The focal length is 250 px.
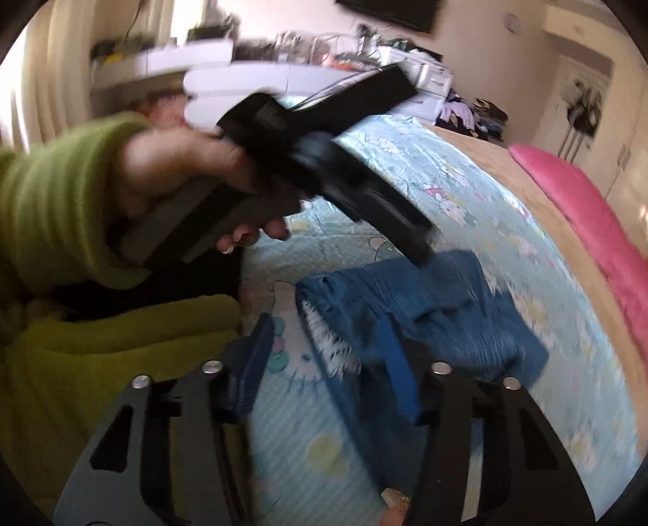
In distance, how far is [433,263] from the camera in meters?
0.214

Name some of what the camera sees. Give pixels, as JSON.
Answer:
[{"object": "green sleeve", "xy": [59, 203]}]

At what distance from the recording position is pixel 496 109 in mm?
1647

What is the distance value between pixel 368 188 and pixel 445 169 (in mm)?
517

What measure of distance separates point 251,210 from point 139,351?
0.414 ft

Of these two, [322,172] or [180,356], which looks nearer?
[322,172]

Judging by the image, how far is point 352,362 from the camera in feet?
0.512

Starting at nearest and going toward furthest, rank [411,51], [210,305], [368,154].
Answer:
[210,305], [368,154], [411,51]

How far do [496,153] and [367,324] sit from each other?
118.2cm

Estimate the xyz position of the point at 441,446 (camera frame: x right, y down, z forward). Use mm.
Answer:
(28, 44, 43)

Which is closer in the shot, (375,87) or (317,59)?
(375,87)

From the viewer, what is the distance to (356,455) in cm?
13.4

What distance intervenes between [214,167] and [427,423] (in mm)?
133

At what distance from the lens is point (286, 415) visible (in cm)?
15.2

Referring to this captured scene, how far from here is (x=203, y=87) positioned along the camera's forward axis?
1011 mm

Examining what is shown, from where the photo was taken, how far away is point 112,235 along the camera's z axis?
0.110 m

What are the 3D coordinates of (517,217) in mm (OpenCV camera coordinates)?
(444, -102, 445)

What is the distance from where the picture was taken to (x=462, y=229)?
0.353 meters
